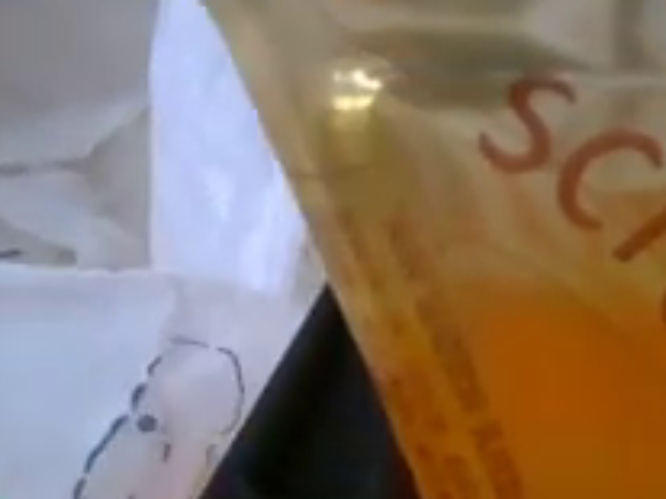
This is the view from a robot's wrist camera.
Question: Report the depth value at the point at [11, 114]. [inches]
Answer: around 16.6 inches

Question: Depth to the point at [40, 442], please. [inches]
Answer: around 10.1 inches

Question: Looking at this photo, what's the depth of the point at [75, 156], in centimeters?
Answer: around 43.1 centimeters

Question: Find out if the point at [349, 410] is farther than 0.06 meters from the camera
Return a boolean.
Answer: true

